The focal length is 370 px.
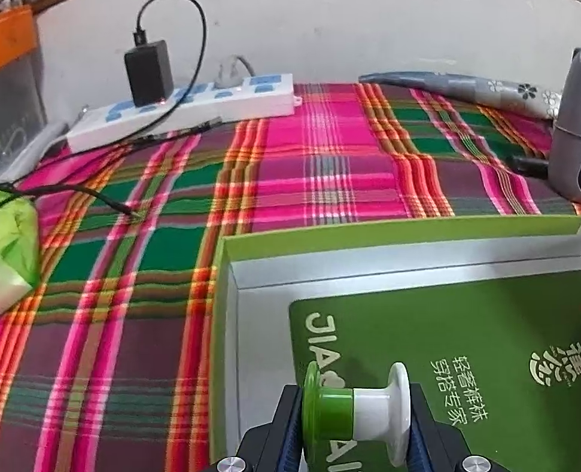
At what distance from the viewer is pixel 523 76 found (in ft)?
1.718

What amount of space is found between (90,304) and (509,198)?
28.7 cm

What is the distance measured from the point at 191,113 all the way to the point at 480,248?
0.957ft

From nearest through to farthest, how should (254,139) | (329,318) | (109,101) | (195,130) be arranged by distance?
(329,318) < (254,139) < (195,130) < (109,101)

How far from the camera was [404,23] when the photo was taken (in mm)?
481

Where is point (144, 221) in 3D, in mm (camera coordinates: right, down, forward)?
(-100, -13, 239)

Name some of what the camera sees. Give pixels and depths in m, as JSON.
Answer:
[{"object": "plaid-covered tabletop", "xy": [110, 347], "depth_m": 0.165}, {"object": "power strip", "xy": [183, 111], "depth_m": 0.345}, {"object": "shallow box", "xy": [410, 240], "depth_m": 0.170}]

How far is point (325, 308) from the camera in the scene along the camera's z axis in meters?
0.169

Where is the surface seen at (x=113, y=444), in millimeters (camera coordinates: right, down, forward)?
(-80, 83, 127)

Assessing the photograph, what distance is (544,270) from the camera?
6.92 inches

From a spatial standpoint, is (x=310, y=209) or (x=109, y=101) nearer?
(x=310, y=209)

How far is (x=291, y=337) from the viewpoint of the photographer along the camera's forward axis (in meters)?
0.159

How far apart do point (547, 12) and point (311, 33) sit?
412mm

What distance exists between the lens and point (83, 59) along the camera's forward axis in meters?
0.465

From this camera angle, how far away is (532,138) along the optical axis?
32.0 centimetres

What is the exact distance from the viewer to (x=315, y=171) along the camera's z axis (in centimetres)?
25.8

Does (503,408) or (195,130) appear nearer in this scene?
(503,408)

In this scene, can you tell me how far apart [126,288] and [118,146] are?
0.216m
